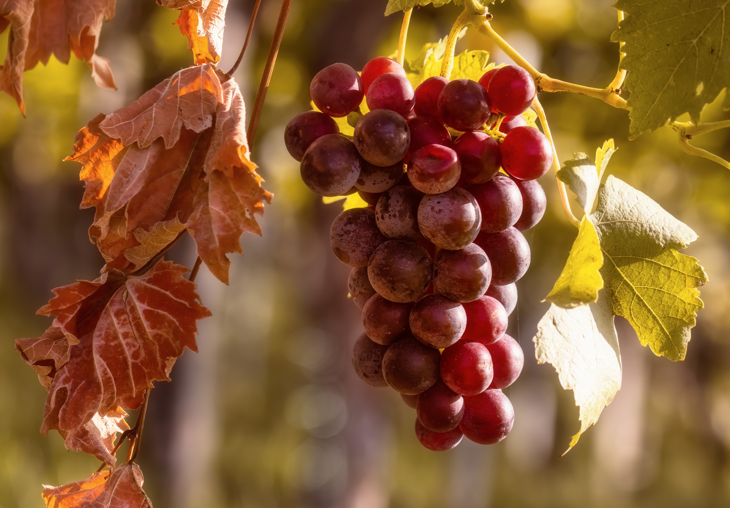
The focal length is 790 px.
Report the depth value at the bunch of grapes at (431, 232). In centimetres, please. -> 23.8 cm
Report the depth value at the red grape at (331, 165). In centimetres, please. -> 23.7 cm
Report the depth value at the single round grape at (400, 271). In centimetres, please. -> 24.3 cm
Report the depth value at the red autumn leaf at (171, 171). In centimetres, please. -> 25.6 cm
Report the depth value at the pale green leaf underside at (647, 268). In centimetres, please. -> 26.7 cm
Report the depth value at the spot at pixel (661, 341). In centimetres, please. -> 26.6 cm
